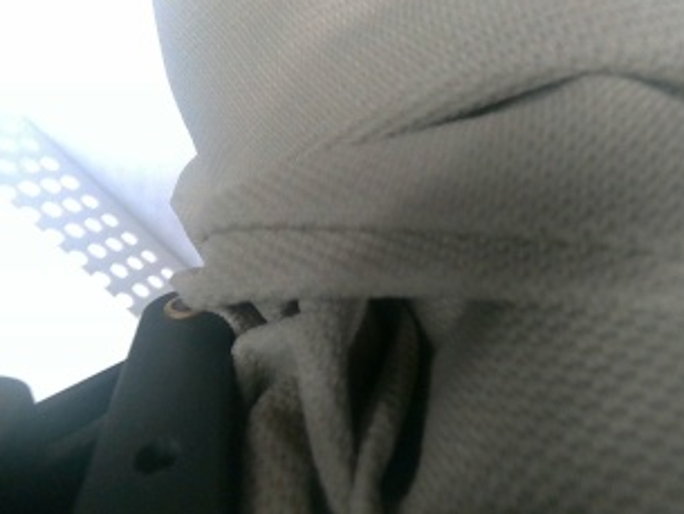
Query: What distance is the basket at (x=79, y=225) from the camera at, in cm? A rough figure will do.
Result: ~26 centimeters.
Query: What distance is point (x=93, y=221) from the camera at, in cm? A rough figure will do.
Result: ~27 centimeters.
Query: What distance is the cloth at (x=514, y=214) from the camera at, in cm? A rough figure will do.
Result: ~5 centimeters.
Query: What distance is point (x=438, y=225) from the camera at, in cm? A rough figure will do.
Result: ~6 centimeters.
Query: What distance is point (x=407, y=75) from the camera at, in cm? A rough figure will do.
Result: ~6 centimeters.
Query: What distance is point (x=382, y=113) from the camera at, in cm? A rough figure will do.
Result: ~6 centimeters.
